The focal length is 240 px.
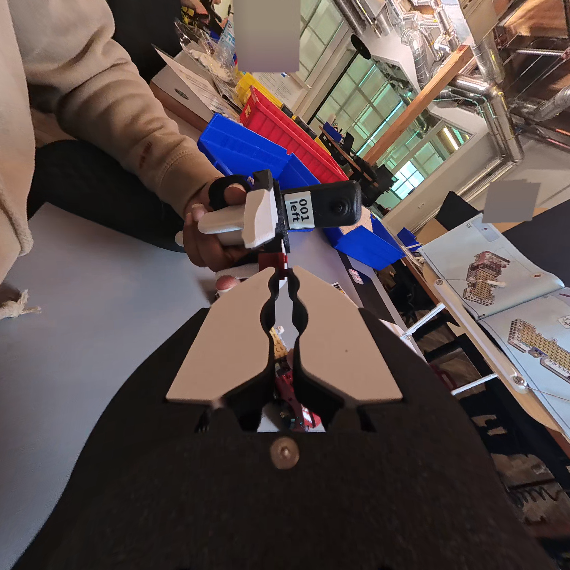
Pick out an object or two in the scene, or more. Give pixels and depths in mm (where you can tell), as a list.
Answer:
- red bin (286, 129): 718 mm
- brick model (290, 388)
- small dark red brick (273, 262)
- open building booklet (508, 293): 398 mm

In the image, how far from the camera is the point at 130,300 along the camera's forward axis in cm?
22.7

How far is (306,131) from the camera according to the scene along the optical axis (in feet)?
3.288

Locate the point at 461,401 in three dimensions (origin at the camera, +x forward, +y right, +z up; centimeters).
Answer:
(173.3, 127.9, -84.2)

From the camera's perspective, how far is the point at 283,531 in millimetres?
40

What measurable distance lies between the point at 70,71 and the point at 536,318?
0.667 meters

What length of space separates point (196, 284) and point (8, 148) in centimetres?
17.8

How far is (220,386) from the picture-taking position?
0.067 meters

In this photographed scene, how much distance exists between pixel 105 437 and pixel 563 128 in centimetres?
556.2

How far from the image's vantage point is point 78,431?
153 mm

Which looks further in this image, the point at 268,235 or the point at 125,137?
the point at 125,137

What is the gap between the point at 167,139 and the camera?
27.9cm

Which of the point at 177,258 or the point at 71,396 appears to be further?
the point at 177,258

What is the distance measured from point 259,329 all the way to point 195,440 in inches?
1.55

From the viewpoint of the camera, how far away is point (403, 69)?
178.44 inches

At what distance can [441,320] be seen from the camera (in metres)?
1.871

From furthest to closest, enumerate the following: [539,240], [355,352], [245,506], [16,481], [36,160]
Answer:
1. [539,240]
2. [36,160]
3. [16,481]
4. [355,352]
5. [245,506]

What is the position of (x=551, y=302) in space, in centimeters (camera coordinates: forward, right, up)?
(36.0, 40.0, -2.7)
